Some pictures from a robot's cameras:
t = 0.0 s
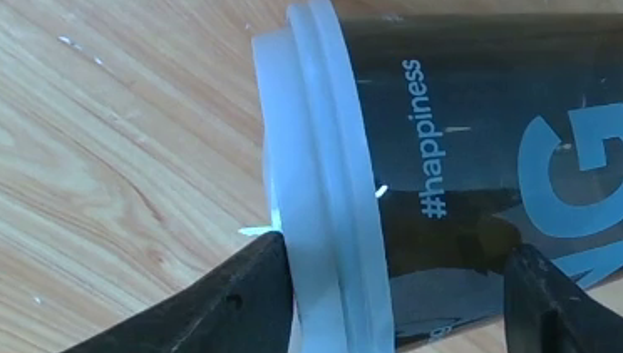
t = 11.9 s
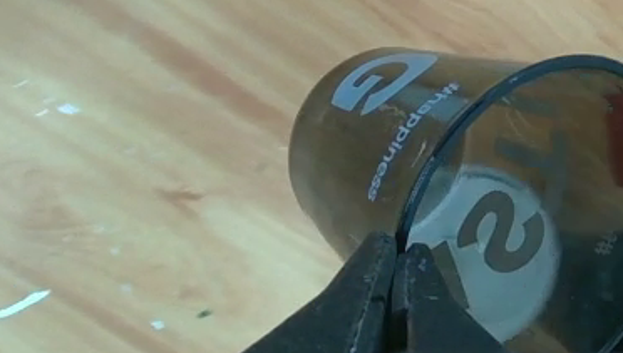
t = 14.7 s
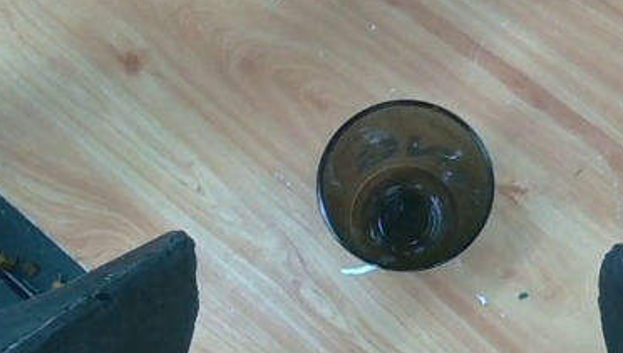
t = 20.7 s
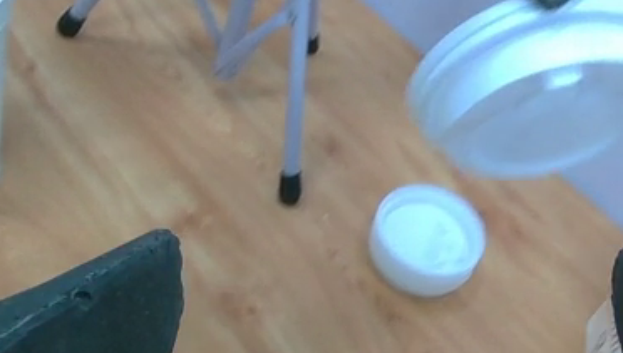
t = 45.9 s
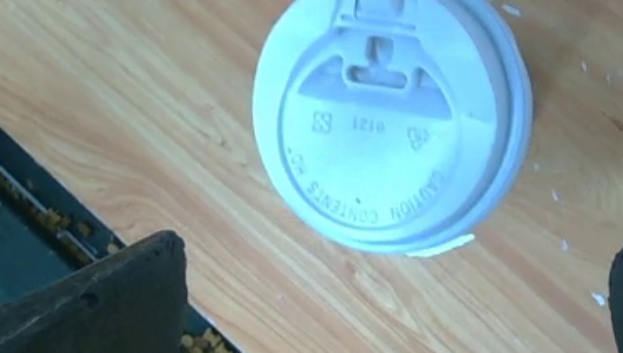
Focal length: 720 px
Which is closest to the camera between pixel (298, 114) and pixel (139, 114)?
pixel (298, 114)
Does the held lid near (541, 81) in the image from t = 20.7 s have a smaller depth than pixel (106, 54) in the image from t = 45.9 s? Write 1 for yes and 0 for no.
1
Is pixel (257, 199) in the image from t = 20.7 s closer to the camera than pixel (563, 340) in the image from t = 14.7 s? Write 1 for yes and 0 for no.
0
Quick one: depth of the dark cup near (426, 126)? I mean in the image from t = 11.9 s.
148mm
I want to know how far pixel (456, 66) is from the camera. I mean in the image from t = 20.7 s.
207mm
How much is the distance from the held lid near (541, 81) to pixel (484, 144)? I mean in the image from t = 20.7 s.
37mm
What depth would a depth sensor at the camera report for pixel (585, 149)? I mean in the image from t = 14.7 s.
444mm
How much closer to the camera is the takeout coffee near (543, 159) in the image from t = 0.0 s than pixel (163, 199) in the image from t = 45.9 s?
244mm
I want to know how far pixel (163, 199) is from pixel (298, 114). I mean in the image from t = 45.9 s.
176mm
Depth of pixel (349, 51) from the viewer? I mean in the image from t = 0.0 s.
138mm
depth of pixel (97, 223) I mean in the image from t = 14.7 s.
472mm
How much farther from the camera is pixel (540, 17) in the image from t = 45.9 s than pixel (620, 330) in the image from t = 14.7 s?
160mm
